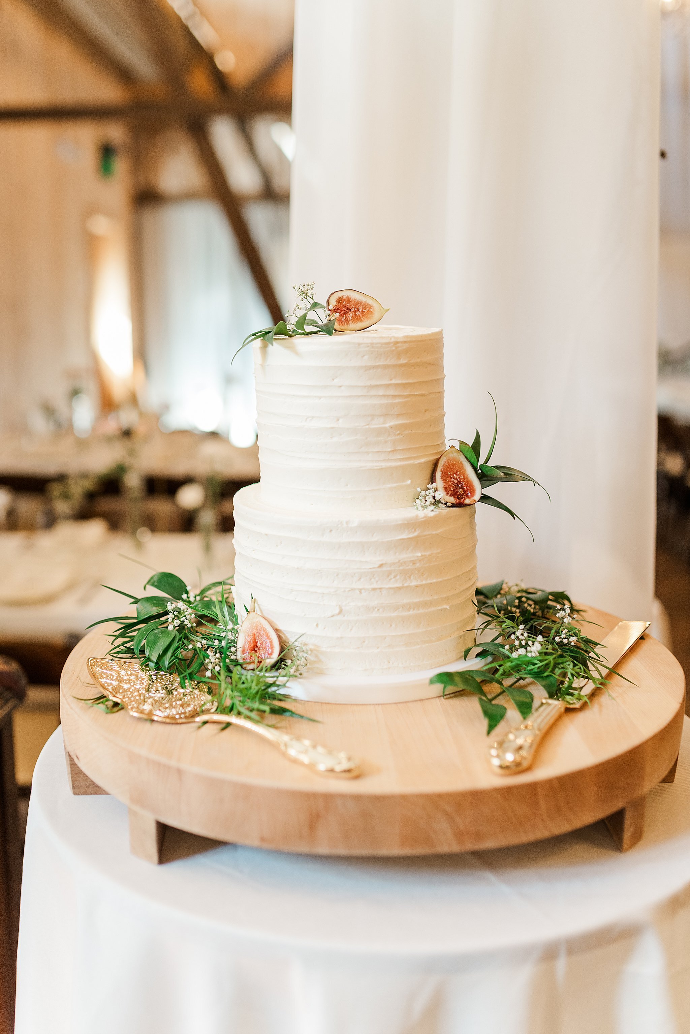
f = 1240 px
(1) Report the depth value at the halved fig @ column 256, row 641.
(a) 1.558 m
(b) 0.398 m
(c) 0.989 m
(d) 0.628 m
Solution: c
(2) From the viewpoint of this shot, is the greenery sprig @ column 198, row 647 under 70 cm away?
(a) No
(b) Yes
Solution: a
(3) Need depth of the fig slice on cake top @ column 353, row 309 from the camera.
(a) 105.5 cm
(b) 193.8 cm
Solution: a
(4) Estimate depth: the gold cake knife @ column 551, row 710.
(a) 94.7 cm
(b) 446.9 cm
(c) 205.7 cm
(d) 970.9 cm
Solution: a
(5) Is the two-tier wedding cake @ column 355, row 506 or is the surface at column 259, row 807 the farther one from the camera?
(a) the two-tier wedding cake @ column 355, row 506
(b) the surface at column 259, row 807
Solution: a
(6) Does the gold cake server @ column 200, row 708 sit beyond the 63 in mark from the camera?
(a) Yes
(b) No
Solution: b
